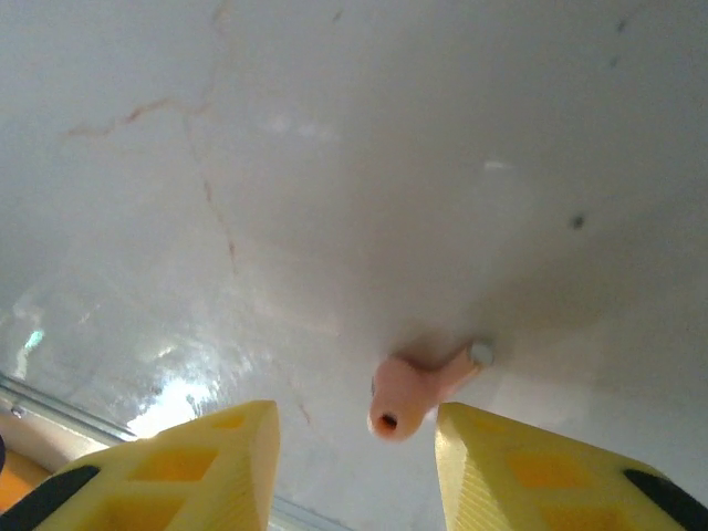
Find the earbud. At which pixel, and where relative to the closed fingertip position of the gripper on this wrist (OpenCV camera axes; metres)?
(412, 389), offset (0.012, -0.005, 0.005)

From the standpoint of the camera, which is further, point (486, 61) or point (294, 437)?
point (294, 437)

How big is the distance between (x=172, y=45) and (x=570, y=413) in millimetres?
110

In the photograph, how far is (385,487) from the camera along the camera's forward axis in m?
0.175

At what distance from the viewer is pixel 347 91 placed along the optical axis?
0.066 metres

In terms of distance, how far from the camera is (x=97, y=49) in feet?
0.257

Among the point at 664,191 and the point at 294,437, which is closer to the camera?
the point at 664,191

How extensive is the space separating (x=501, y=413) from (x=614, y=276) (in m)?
0.053

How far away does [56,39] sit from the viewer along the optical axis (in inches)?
3.16

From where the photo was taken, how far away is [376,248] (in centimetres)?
8.6

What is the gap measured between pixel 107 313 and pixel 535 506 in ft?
0.514

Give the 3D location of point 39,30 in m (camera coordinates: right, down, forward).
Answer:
(-0.058, -0.044, 0.080)

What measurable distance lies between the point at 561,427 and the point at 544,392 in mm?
14

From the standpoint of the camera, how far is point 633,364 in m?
0.081

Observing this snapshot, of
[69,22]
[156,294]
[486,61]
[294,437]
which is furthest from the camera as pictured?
[294,437]

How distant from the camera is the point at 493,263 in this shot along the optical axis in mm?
78

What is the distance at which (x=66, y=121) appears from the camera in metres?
0.095

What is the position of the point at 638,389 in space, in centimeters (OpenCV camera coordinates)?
(5.7, 2.5, 8.5)
